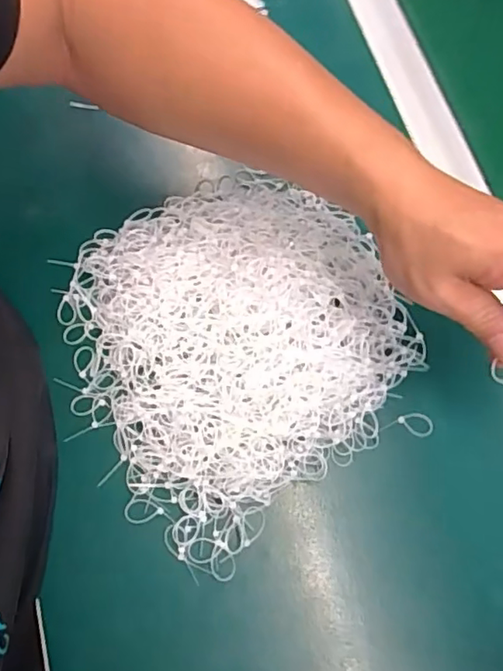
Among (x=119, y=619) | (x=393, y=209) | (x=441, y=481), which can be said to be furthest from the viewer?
(x=441, y=481)

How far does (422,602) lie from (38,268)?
34.6 cm

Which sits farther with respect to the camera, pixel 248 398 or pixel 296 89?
pixel 248 398

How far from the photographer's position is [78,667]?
0.324 meters

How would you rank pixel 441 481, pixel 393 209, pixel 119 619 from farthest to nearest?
pixel 441 481 > pixel 119 619 > pixel 393 209

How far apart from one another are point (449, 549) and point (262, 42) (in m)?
0.322

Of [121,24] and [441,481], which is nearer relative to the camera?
[121,24]

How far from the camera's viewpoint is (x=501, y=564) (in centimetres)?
35.9

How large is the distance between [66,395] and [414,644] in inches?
10.64

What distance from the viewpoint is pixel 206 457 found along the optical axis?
13.94 inches

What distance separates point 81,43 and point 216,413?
22.7cm

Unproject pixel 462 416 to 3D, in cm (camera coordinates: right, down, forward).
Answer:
(14.3, 5.6, 39.2)

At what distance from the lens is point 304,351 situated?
37.3cm

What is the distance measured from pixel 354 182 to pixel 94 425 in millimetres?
223

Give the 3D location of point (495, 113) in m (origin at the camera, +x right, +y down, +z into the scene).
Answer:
(0.326, -0.295, 0.785)

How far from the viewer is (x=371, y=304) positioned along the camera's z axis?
0.400 meters

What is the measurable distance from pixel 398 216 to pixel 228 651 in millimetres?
267

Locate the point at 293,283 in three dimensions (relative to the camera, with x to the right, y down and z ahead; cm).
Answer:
(2.8, -3.4, 38.0)

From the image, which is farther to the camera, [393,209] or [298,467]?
[298,467]

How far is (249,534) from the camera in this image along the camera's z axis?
1.166ft

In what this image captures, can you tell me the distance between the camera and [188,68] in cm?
31.3

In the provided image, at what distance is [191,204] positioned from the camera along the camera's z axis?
16.80 inches

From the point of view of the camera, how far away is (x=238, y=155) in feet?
1.143
